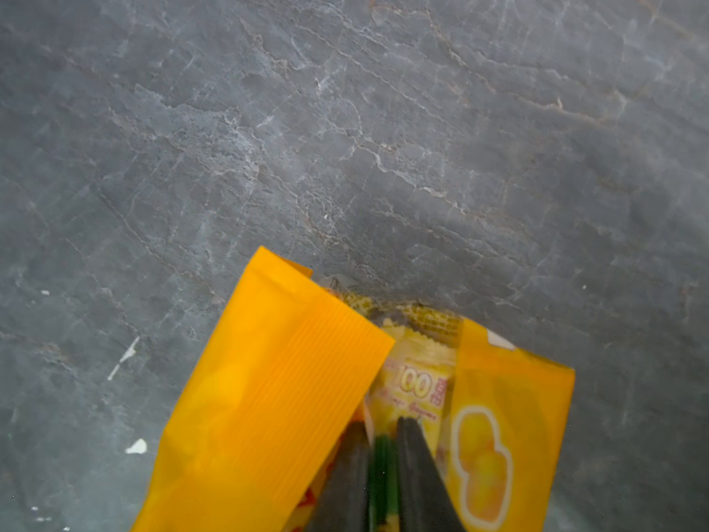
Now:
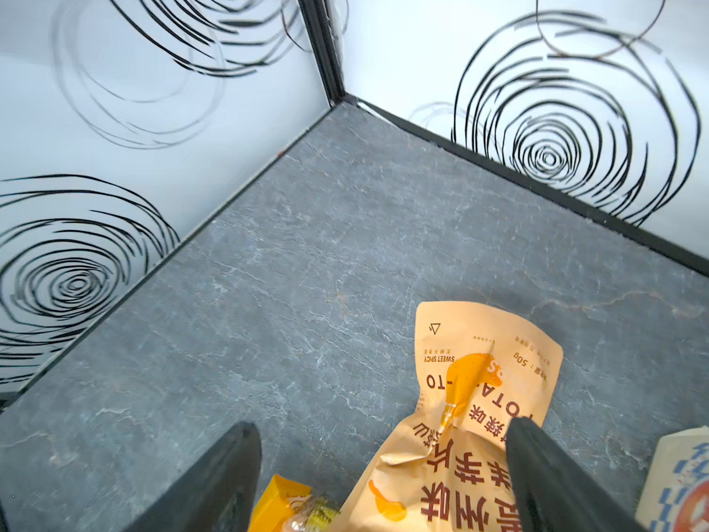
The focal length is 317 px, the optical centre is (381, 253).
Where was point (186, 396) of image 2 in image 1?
[46, 123]
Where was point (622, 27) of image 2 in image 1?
out of view
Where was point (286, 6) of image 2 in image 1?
out of view
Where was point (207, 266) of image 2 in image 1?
out of view
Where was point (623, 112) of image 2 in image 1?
out of view
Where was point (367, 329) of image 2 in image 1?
[419, 39]
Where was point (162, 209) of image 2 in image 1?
out of view
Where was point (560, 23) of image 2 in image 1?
out of view
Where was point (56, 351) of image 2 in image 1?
out of view
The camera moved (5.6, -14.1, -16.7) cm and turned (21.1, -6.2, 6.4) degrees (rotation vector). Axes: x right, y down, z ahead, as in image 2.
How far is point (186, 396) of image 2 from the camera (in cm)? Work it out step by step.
Same point in image 1: (46, 123)
Lens distortion: small, but non-square pixels can throw off triangulation
Depth by eye ≈ 39.2 cm
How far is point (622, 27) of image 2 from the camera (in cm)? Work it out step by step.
Same point in image 1: out of view, so can't triangulate
Depth by eye ≈ 32.1 cm
